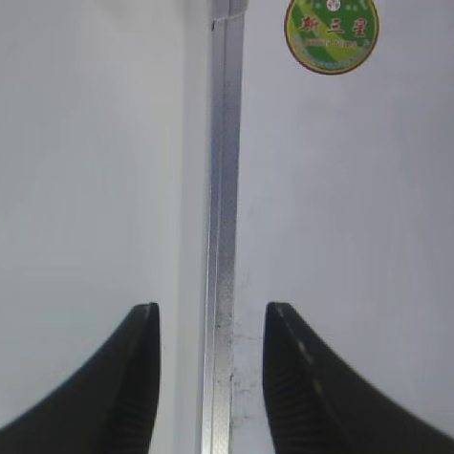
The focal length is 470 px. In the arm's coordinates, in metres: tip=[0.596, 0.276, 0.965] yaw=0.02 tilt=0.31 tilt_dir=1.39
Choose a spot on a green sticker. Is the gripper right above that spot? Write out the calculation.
Green sticker: pixel (332, 33)
Where the gripper would land: (192, 255)
Gap right in the image ≈ 0.081 m
Gap up in the image ≈ 0.131 m
Image right, in the arm's axes = (cos(yaw), sin(yaw)) = (cos(0.02), sin(0.02)) = (1.000, 0.020)
Image up, in the arm's axes = (-sin(yaw), cos(yaw)) = (-0.020, 1.000)
Move = gap right × image right + gap up × image up = 0.081 × (1.000, 0.020) + 0.131 × (-0.020, 1.000) = (0.078, 0.133) m
New position = tip + move = (0.596, 0.276) + (0.078, 0.133) = (0.674, 0.409) m
Length of the move = √(0.078² + 0.133²) = 0.154 m
Lined up (within 0.02 m)? 0.154 ≥ 0.02, so no
